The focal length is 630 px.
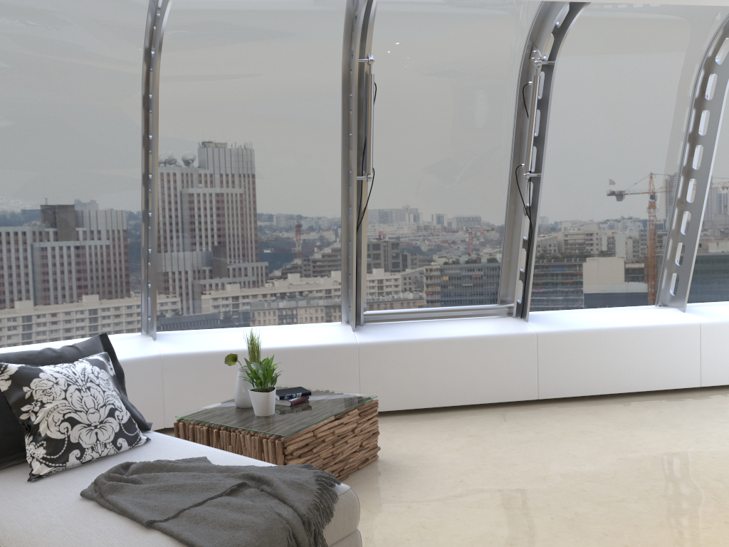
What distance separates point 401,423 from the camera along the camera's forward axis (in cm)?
501

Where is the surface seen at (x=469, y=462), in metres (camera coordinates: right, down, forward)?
(0.68, 1.22, 4.08)

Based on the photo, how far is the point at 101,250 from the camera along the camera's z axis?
16.0 ft

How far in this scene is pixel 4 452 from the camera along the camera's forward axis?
2890mm

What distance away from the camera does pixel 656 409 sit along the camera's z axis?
5154 millimetres

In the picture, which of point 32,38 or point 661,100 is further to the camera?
point 661,100

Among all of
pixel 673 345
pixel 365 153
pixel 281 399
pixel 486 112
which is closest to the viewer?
pixel 281 399

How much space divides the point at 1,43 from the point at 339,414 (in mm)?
3195

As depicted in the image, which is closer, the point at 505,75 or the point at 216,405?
the point at 216,405

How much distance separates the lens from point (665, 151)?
18.4 feet

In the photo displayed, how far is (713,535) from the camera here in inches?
118

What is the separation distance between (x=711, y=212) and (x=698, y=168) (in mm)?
471

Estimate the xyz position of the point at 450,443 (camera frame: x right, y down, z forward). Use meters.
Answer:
(0.61, 1.20, 4.48)

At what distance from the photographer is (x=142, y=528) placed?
2238 millimetres

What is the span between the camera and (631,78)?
5326 millimetres

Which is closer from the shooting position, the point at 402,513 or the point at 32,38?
the point at 402,513

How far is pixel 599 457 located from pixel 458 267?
6.89 ft

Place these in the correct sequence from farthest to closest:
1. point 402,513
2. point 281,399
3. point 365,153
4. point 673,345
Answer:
point 673,345
point 365,153
point 281,399
point 402,513

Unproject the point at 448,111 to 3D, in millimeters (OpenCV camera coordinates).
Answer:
(685, -1327, 5172)

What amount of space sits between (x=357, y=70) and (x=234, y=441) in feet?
8.97

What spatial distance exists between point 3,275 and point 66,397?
2.01m

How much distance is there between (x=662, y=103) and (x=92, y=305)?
5.04 m

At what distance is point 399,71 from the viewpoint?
196 inches
